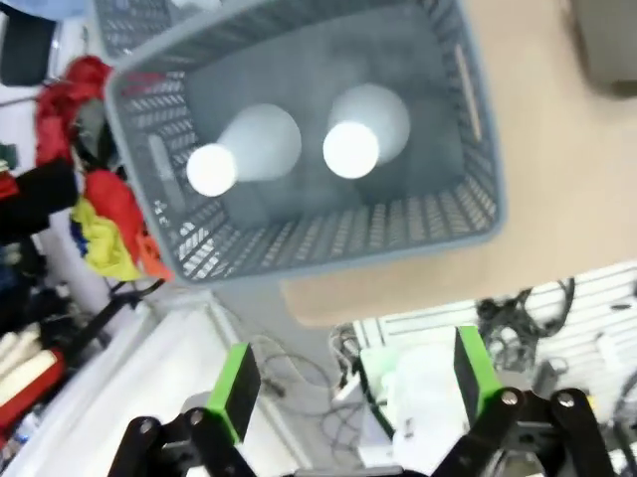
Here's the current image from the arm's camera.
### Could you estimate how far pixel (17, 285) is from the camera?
roughly 34.4 inches

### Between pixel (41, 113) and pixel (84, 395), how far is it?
roughly 48.3 inches

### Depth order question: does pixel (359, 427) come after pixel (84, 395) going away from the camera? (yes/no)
yes

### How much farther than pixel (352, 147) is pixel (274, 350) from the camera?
roughly 58.5 inches

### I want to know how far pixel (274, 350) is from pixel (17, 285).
roughly 47.4 inches

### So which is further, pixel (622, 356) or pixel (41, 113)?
pixel (41, 113)

